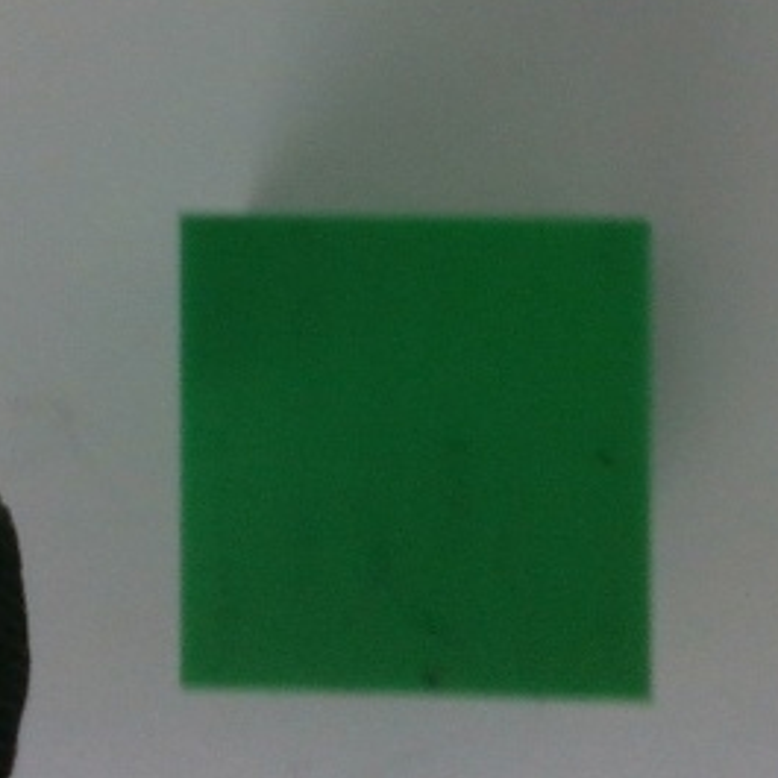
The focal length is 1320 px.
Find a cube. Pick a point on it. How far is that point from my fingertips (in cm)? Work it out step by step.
Where the fingertips would meet: at (409, 617), depth: about 11.9 cm
Cube: at (412, 453), depth: about 13.3 cm
Ahead = object depth - fingertip depth = 13.3 - 11.9 = 1.4 cm
Right of the fingertips: about 0.1 cm
Down from the fingertips: about -1.3 cm
Straight-line distance = sqrt(ahead^2 + right^2 + down^2) = sqrt(1.4^2 + 0.1^2 + (-1.3)^2) = 1.9 cm
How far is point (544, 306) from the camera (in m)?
0.13
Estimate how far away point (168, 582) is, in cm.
18.2
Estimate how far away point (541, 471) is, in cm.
13.3
